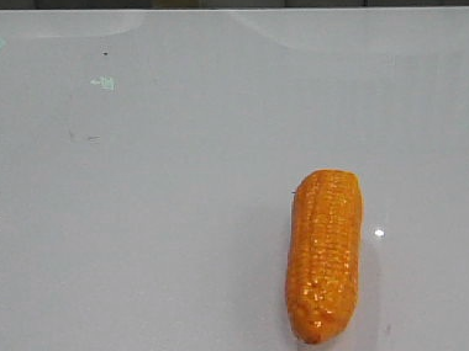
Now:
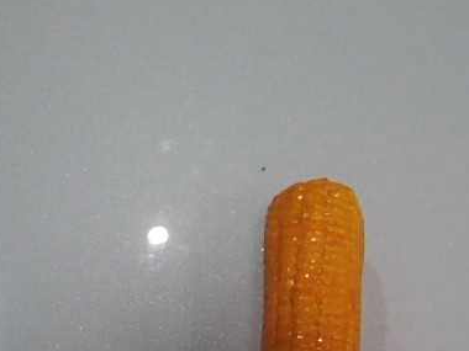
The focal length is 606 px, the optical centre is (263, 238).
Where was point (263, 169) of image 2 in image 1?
[294, 192]
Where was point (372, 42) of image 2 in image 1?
[374, 130]
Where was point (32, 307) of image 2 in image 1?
[124, 260]
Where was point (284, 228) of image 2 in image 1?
[306, 188]
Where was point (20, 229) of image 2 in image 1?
[119, 222]
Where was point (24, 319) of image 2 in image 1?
[117, 266]
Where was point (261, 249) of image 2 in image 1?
[290, 231]
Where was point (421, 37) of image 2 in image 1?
[409, 128]
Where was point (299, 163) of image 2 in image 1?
hidden
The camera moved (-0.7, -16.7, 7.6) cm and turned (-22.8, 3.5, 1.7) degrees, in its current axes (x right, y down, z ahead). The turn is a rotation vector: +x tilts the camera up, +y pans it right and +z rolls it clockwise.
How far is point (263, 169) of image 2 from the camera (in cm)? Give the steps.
Match in image 1: (294, 192)
Lens distortion: small
Corrected for the turn = (294, 192) rotated by (22.8, -3.5, -1.7) degrees = (252, -73)
Parallax in y = -73 - 169 = -242 px
Pixels from centre = -73 - 238 = -311 px
Depth = (focal length * move down - pixels from centre * move ahead) / parallax = (606 * (-16.7) - (-311) * 7.6) / (-242) = (-10120.2 - (-2363.6)) / (-242) = -7756.6 / (-242) = 32.1 cm
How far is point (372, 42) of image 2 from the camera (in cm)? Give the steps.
Match in image 1: (374, 130)
Lens distortion: small
Corrected for the turn = (374, 130) rotated by (22.8, -3.5, -1.7) degrees = (344, -155)
Parallax in y = -155 - 42 = -197 px
Pixels from centre = -155 - 238 = -393 px
Depth = (focal length * move down - pixels from centre * move ahead) / parallax = (606 * (-16.7) - (-393) * 7.6) / (-197) = (-10120.2 - (-2986.8)) / (-197) = -7133.4 / (-197) = 36.2 cm
